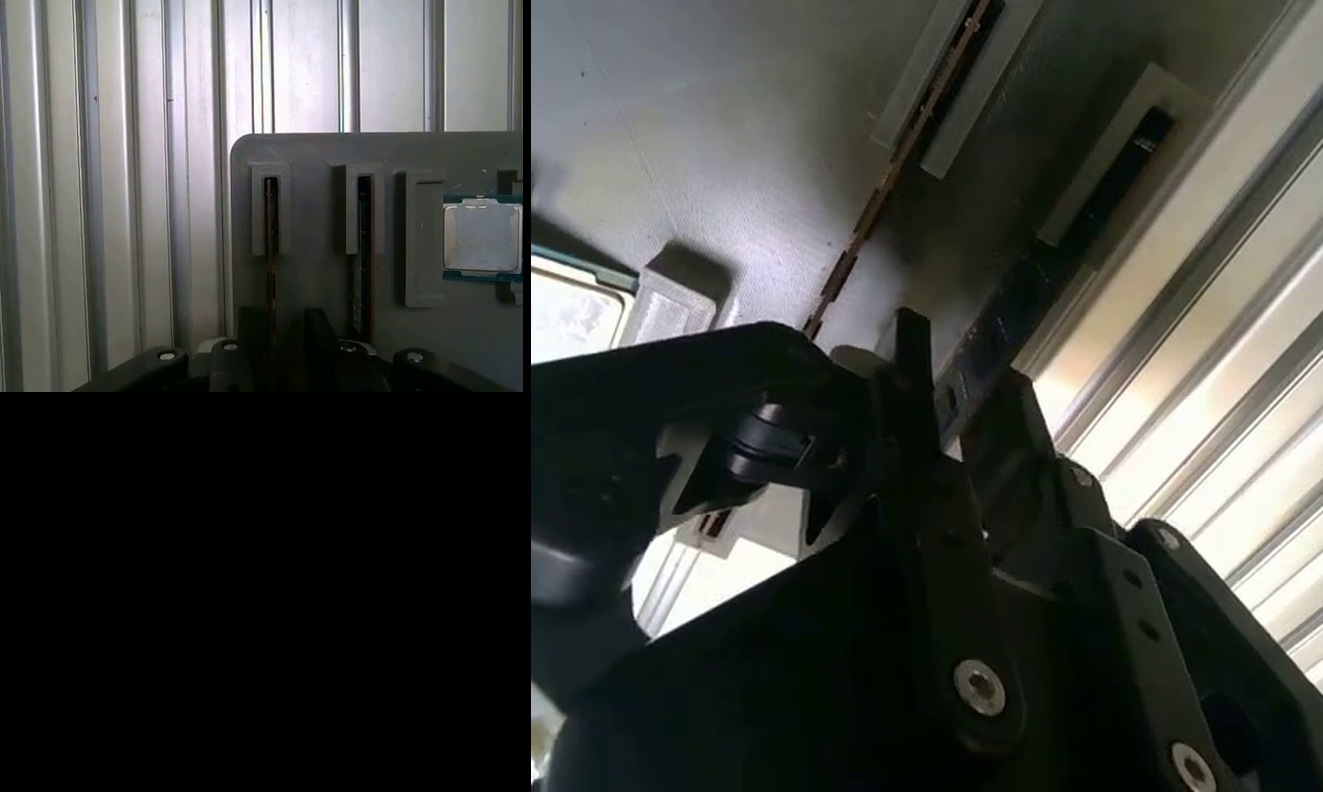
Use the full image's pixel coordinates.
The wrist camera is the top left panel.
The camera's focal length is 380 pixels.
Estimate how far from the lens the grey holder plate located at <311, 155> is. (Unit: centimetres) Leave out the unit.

16.5

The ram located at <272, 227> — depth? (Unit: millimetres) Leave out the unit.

153

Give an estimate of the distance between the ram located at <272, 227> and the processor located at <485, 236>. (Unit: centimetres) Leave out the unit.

9.1

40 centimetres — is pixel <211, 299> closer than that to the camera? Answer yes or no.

yes

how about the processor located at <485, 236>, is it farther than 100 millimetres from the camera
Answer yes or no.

yes

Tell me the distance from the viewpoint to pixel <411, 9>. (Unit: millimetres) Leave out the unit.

174

